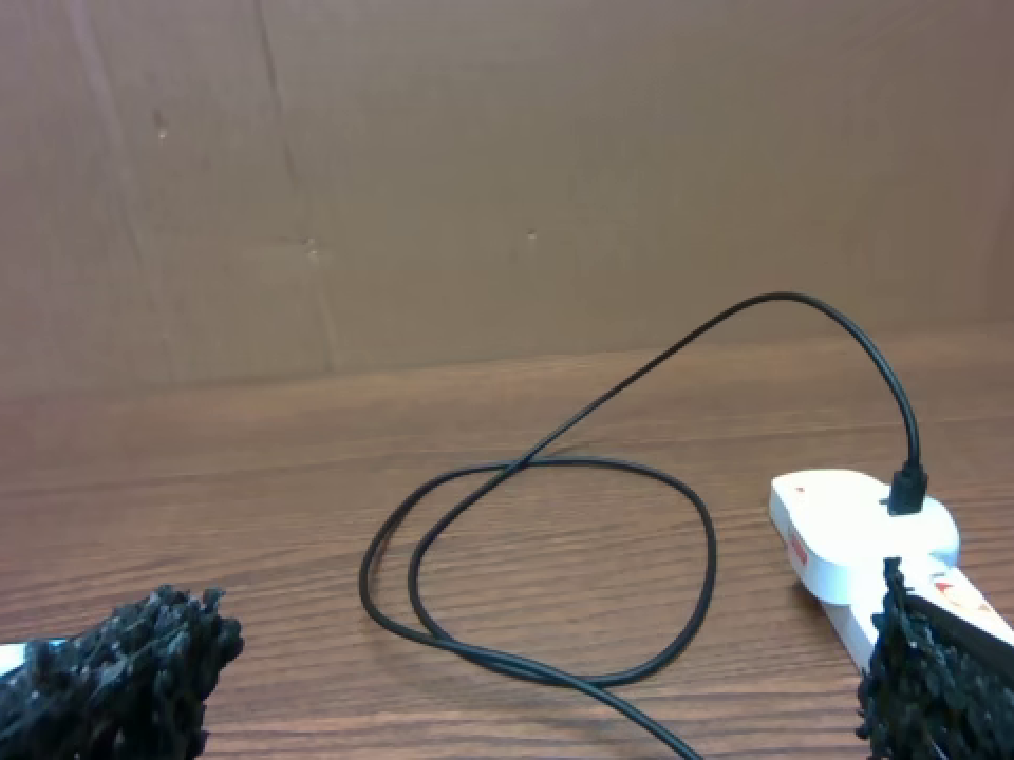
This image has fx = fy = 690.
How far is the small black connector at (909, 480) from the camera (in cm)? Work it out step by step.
Real size ≈ 2.4 cm
Opposite edges: (903, 514), (913, 462)
Apparent size = √((913 - 903)² + (514 - 462)²) = 53 px
Depth = focal length · real size / apparent size = 690 · 2.4 / 53 = 31.2 cm
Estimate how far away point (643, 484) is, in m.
0.444
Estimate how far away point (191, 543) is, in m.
0.421
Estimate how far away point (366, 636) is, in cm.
34.1
